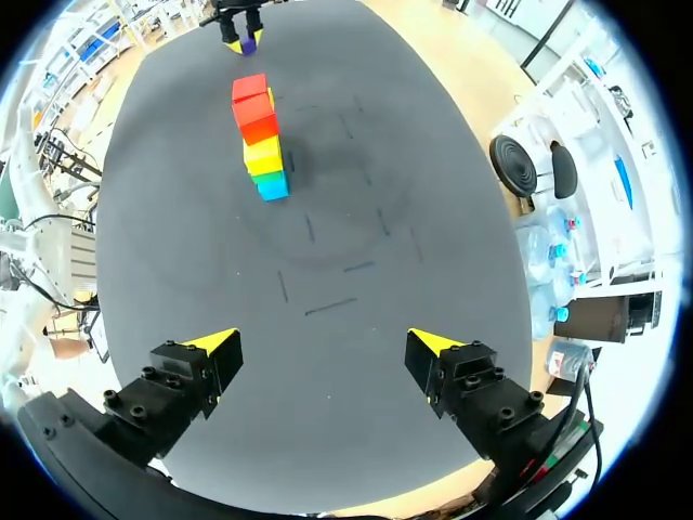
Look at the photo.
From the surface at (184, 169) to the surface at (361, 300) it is 29.7 cm.
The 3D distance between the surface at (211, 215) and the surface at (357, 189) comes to 18.2 cm.
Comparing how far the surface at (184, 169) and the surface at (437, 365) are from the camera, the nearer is the surface at (437, 365).
